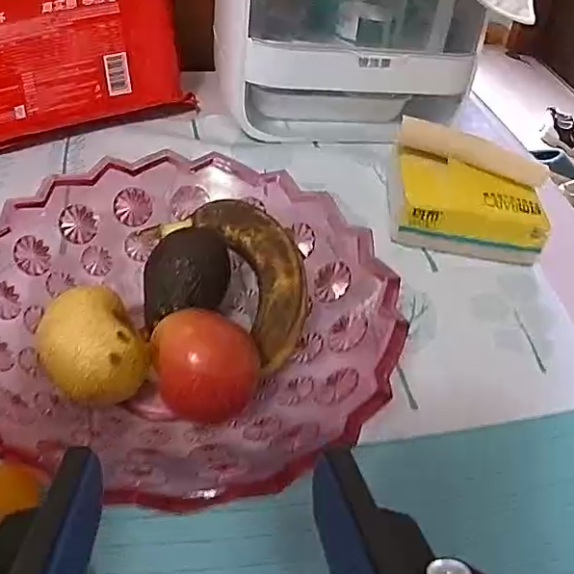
Scanning the image left to right, which of the pear or the apple would the arm reach last?
the apple
If this shot were displayed mirrored, like a selfie preview, is the red package on the right or left of the brown banana?
right
Does the pear need a bigger clear spot on the shelf than the red package before the robot sets it down?
no
If I stand where the camera is, which way do I move my hand to go from the dark avocado to the pear, left or right?
left
If a sheet were pulled sideways across the picture so it covered the red package before the apple, which side would it come from, left or right?
left
Would turning the camera left reduce the error in centring the dark avocado?
yes
